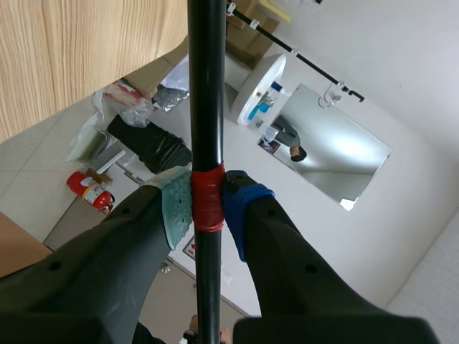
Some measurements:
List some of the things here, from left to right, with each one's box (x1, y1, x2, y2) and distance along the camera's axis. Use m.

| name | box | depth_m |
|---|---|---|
| cardboard box | [0, 212, 52, 277] | 0.643 |
| red fire extinguisher | [67, 171, 114, 214] | 1.970 |
| cardboard box | [85, 168, 113, 186] | 2.097 |
| clear plastic bag | [104, 80, 155, 128] | 1.765 |
| cardboard box | [123, 37, 188, 100] | 1.690 |
| clear plastic bag | [161, 55, 189, 91] | 1.851 |
| blue plastic object | [223, 171, 275, 262] | 0.102 |
| cardboard box | [226, 7, 279, 69] | 2.102 |
| white sink | [231, 54, 286, 125] | 1.858 |
| rectangular mirror | [257, 85, 391, 210] | 2.266 |

